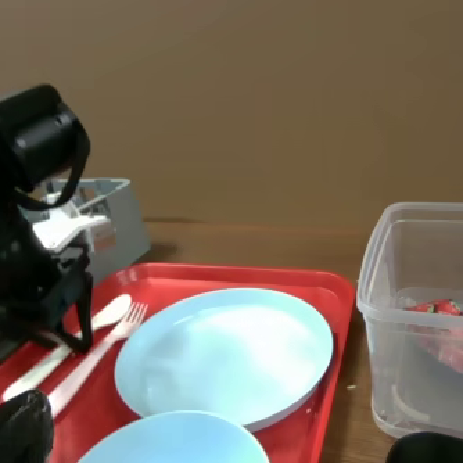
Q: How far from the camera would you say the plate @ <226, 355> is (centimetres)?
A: I'd say 40.0cm.
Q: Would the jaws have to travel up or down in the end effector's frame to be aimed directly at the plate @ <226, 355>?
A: It's down.
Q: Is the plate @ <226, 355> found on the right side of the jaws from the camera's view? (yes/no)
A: no
